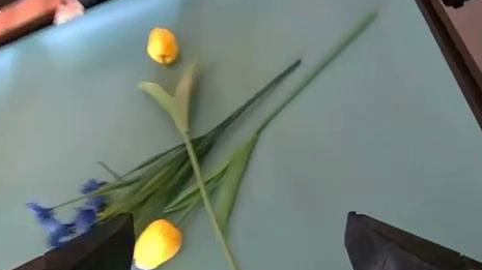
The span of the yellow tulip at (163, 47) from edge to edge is 36 mm.
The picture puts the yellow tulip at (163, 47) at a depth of 385 mm.
